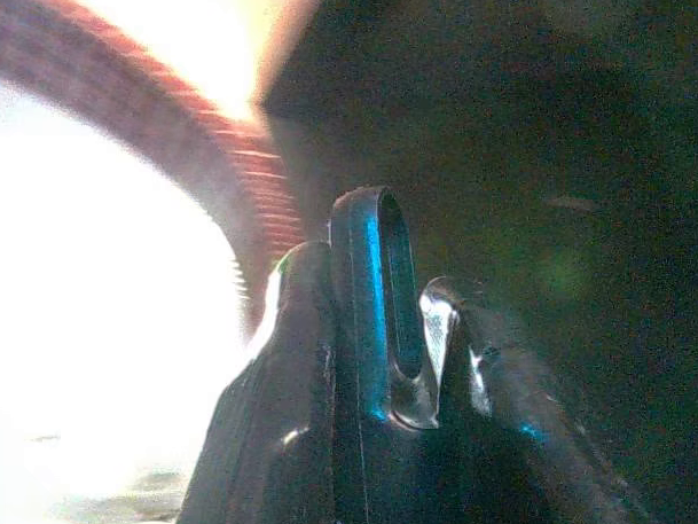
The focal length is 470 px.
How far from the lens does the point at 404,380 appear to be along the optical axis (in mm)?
77

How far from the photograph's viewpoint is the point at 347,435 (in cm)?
7.1

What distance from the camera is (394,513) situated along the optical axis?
6.8 cm

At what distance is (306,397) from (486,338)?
2.9 cm

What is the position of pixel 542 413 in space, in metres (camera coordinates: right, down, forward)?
(0.025, 0.020, 0.059)

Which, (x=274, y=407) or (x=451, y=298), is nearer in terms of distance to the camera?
(x=274, y=407)

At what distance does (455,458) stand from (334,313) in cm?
2.9

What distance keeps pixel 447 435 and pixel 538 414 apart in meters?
0.017

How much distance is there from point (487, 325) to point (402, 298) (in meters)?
0.024

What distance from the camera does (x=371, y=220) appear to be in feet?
0.288

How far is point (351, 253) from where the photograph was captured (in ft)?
0.283

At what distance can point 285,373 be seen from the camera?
0.203 feet

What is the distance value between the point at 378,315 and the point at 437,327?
0.011 m

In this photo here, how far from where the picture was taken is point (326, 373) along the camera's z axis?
6.3cm

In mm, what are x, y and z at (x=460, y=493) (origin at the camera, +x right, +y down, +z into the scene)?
(17, 35, 70)

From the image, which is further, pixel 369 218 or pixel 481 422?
pixel 369 218

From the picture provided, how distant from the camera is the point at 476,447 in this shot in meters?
0.066

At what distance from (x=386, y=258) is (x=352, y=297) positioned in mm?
11

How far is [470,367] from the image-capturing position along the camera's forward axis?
69 mm

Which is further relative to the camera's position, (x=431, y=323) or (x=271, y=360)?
(x=431, y=323)

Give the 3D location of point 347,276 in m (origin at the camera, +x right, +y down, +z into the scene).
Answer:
(0.000, 0.003, 0.084)
